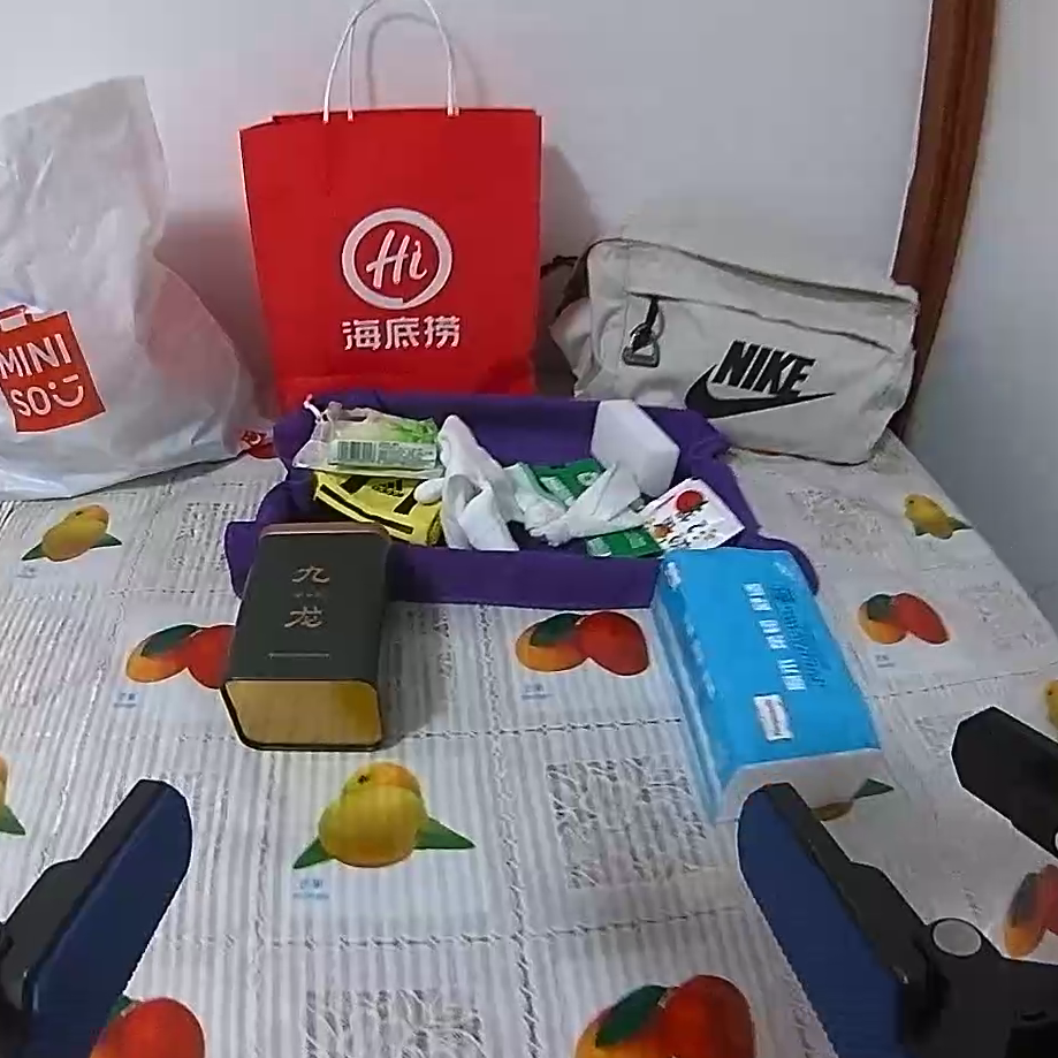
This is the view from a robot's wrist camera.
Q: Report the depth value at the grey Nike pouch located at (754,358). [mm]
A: Around 553 millimeters
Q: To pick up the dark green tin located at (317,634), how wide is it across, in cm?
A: Around 7.8 centimeters
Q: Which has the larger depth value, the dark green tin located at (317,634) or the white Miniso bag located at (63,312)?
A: The white Miniso bag
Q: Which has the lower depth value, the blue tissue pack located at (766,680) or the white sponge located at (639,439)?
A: The blue tissue pack
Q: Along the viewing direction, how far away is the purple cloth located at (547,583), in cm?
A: Around 44.4 centimeters
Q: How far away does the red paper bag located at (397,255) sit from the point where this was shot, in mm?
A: Around 504 millimeters
